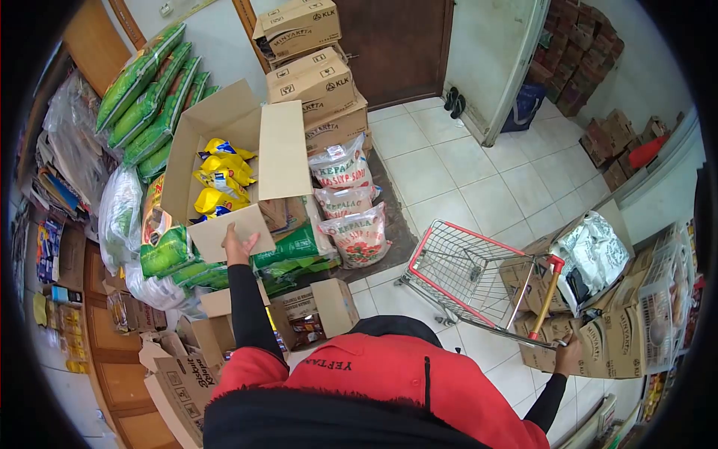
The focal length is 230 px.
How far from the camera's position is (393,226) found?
1.50m

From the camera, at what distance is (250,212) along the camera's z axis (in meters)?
0.56

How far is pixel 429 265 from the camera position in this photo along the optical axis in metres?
1.01

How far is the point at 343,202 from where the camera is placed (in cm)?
117.4

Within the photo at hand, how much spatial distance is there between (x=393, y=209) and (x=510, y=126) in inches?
53.32

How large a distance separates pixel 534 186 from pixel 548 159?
0.56m

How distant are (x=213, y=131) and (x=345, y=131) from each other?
63.6 cm

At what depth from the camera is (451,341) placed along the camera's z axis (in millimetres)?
1204

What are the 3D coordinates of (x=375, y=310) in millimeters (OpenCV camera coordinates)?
(80, 540, 1309)

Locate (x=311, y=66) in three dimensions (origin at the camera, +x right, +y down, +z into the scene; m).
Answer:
(-0.231, -0.700, 0.854)

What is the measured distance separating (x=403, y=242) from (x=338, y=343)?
123.4 centimetres

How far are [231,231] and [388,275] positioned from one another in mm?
1001

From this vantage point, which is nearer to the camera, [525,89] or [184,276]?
[184,276]

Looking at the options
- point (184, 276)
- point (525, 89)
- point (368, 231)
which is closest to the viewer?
point (184, 276)

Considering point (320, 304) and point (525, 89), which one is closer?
point (320, 304)

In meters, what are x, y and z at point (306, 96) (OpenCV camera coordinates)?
(-0.225, -0.498, 0.807)

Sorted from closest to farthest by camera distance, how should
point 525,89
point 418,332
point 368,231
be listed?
point 418,332, point 368,231, point 525,89

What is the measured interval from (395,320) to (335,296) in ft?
1.88

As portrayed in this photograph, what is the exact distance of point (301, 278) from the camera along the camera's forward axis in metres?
1.36

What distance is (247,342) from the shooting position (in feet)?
1.14

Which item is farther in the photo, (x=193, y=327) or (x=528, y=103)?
(x=528, y=103)

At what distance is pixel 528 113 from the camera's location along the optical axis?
5.003 ft

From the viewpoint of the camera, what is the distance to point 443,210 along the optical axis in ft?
4.87
